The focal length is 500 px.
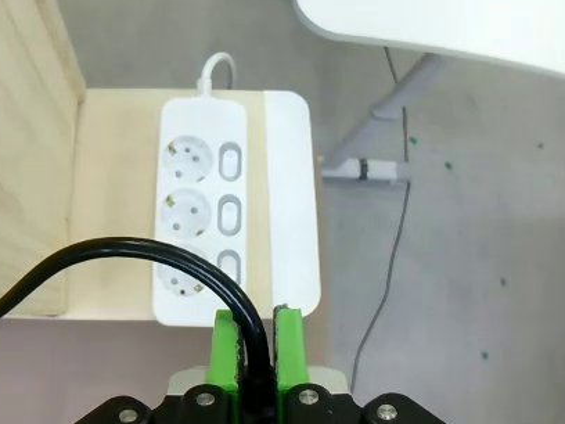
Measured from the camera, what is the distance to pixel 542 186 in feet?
5.314

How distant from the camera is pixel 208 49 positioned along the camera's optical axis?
1480 millimetres

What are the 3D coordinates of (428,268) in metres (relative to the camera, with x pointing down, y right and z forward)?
(0.167, 0.438, 1.460)

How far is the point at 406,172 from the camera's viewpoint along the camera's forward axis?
149.6 centimetres

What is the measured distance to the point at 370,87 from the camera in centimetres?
156.6

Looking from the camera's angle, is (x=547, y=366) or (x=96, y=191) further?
(x=547, y=366)

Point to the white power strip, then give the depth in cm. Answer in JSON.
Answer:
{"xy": [202, 208], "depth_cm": 36.9}

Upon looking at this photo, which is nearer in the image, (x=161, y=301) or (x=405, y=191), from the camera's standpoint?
(x=161, y=301)

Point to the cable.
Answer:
(83, 251)

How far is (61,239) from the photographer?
357 mm

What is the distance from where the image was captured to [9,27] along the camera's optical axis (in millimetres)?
216

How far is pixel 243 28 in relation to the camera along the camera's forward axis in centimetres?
152.0

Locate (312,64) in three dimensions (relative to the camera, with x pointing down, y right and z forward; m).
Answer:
(-0.464, 0.098, 1.541)

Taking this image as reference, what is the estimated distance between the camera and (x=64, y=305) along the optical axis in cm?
36.3

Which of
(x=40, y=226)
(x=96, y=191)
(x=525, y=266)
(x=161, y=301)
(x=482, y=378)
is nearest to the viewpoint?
(x=40, y=226)

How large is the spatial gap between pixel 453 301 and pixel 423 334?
0.468 feet

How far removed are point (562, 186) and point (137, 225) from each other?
66.90 inches

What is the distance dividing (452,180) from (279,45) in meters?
0.693

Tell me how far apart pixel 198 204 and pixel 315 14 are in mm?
296
